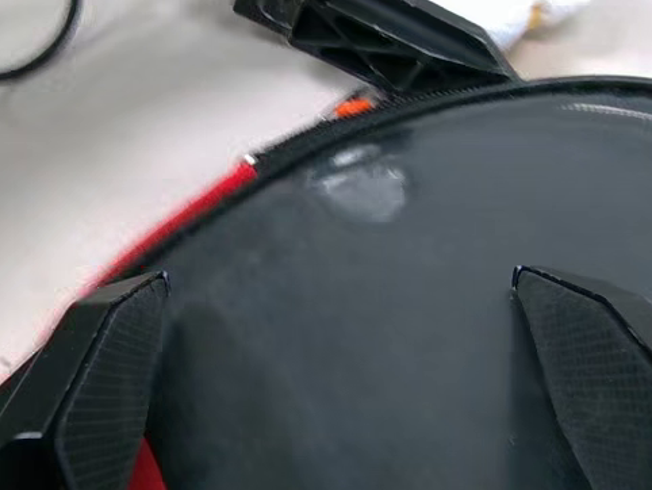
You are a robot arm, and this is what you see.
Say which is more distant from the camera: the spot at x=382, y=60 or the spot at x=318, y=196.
My answer is the spot at x=382, y=60.
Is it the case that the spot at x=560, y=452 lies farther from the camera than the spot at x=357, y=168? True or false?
false
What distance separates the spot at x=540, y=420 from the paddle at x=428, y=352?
They're about 2.2 centimetres apart.
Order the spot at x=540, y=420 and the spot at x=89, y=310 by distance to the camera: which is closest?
I'd say the spot at x=89, y=310.
